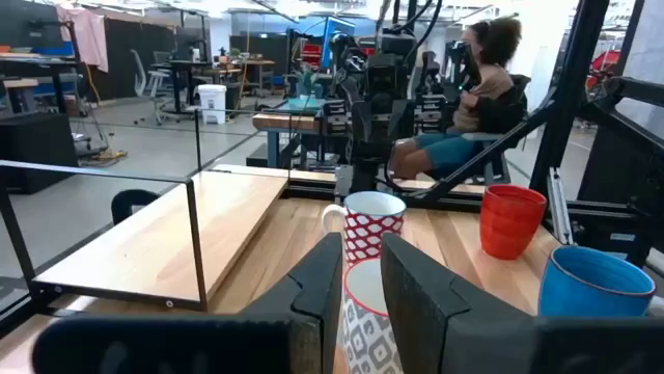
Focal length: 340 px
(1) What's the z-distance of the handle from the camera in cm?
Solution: 46.4 cm or so.
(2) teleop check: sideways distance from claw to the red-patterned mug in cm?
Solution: 3.7 cm right, approximately.
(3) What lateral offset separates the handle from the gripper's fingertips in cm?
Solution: Around 1.3 cm left.
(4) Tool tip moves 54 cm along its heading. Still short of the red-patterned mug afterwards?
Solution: no
